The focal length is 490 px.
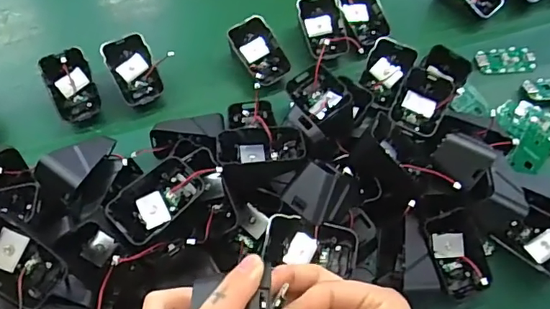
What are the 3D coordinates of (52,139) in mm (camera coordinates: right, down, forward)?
(-220, -15, 477)

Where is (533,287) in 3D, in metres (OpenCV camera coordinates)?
(0.225, 0.115, 0.446)

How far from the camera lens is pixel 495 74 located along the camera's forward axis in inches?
21.16

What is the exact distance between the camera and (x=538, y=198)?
453mm

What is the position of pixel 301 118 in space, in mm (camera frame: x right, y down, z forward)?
(22, -30, 413)

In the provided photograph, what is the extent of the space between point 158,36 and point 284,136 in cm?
41.2

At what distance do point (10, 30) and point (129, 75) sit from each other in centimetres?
15.7

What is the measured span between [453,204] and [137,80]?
0.318 metres

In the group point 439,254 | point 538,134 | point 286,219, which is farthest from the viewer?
point 538,134

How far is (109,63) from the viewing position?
1.549 ft

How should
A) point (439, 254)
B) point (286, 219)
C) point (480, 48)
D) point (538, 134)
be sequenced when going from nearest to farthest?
point (286, 219) → point (439, 254) → point (538, 134) → point (480, 48)

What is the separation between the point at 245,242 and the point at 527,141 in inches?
11.49

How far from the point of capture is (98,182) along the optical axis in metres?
0.405

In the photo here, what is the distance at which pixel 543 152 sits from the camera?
0.488 m

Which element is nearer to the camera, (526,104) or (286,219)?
(286,219)

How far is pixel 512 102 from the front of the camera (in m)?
0.518

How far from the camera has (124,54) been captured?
48.1 cm

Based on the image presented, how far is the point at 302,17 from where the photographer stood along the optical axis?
1.713 feet

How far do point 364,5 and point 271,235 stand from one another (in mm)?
297

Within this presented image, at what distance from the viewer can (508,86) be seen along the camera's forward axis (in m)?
0.529

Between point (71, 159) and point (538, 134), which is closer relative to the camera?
point (71, 159)

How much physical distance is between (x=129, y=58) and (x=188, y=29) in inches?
11.20
